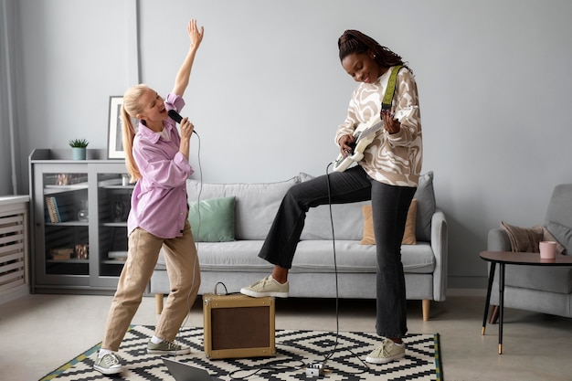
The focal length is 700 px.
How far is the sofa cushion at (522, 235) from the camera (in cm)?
430.9
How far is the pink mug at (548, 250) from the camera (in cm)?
367.2
